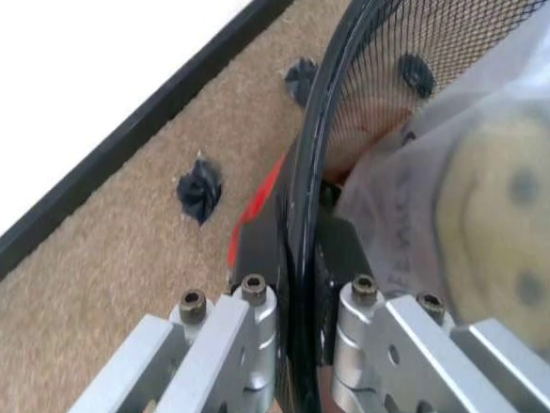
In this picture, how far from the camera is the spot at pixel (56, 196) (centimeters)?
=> It's roughly 33.7 cm from the lens.
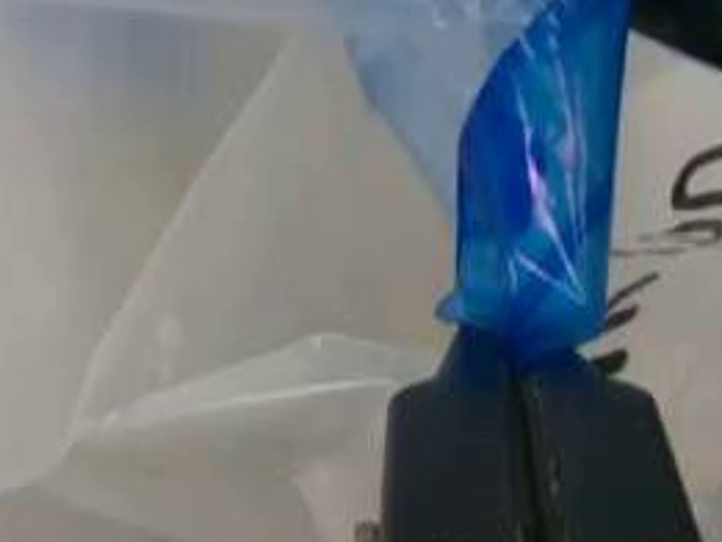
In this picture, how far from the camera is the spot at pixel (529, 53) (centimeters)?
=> It's roughly 12.8 cm from the lens.
